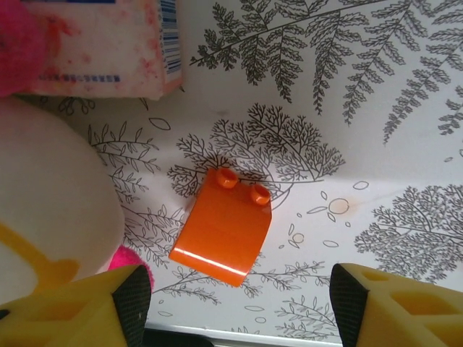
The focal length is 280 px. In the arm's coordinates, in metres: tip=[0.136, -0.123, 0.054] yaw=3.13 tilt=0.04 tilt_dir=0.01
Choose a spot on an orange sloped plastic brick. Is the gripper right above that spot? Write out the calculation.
Orange sloped plastic brick: at (223, 235)
Spot straight below the gripper: (240, 243)
Gap right in the picture ≈ -0.007 m
Gap up in the picture ≈ 0.003 m
Picture right, in the arm's axes = (cos(yaw), sin(yaw)) = (cos(3.13), sin(3.13)) = (-1.000, 0.012)
Picture up, in the arm's axes = (-sin(yaw), cos(yaw)) = (-0.012, -1.000)
Move = gap right × picture right + gap up × picture up = -0.007 × (-1.000, 0.012) + 0.003 × (-0.012, -1.000) = (0.007, -0.003) m
Target = tip + move = (0.136, -0.123) + (0.007, -0.003) = (0.143, -0.126) m
Distance to move = √(0.007² + (-0.003)²) = 0.008 m
Lined up (within 0.02 m)? 0.008 < 0.02, so yes
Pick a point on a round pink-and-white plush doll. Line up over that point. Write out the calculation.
Round pink-and-white plush doll: at (51, 210)
Spot straight below the gripper: (240, 243)
Gap right in the picture ≈ -0.054 m
Gap up in the picture ≈ 0.028 m
Picture right, in the arm's axes = (cos(yaw), sin(yaw)) = (cos(3.13), sin(3.13)) = (-1.000, 0.012)
Picture up, in the arm's axes = (-sin(yaw), cos(yaw)) = (-0.012, -1.000)
Move = gap right × picture right + gap up × picture up = -0.054 × (-1.000, 0.012) + 0.028 × (-0.012, -1.000) = (0.054, -0.029) m
Target = tip + move = (0.136, -0.123) + (0.054, -0.029) = (0.190, -0.152) m
Distance to move = √(0.054² + (-0.029)²) = 0.061 m
Lined up to begin with (within 0.02 m)? 0.061 ≥ 0.02, so no
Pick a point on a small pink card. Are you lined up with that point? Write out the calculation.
Small pink card: at (101, 50)
Spot straight below the gripper: (240, 243)
Gap right in the picture ≈ -0.039 m
Gap up in the picture ≈ 0.070 m
Picture right, in the arm's axes = (cos(yaw), sin(yaw)) = (cos(3.13), sin(3.13)) = (-1.000, 0.012)
Picture up, in the arm's axes = (-sin(yaw), cos(yaw)) = (-0.012, -1.000)
Move = gap right × picture right + gap up × picture up = -0.039 × (-1.000, 0.012) + 0.070 × (-0.012, -1.000) = (0.038, -0.070) m
Target = tip + move = (0.136, -0.123) + (0.038, -0.070) = (0.174, -0.193) m
Distance to move = √(0.038² + (-0.070)²) = 0.080 m
Lined up (within 0.02 m)? 0.080 ≥ 0.02, so no
